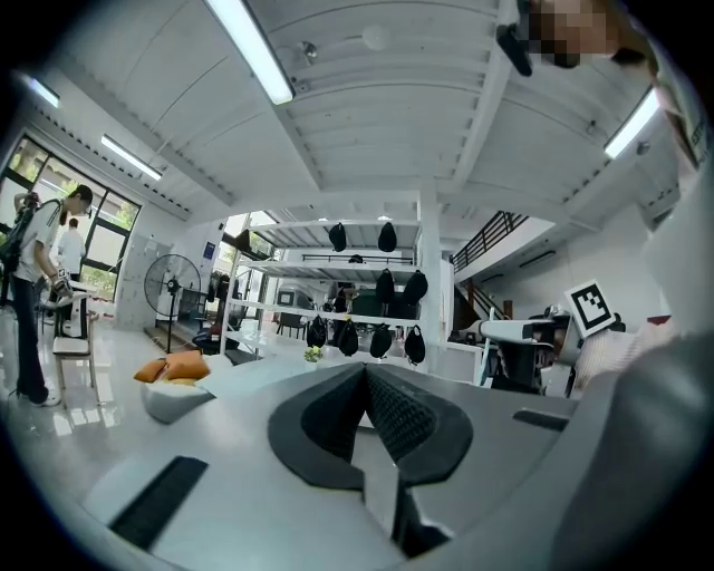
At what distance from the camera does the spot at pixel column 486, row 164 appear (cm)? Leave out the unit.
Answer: 153
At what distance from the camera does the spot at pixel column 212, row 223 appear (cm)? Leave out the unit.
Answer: 371
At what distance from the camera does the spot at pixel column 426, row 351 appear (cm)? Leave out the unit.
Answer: 118
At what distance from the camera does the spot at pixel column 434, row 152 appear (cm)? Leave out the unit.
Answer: 158
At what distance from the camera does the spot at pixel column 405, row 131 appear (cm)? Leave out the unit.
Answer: 139
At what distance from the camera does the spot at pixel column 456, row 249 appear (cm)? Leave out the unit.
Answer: 579
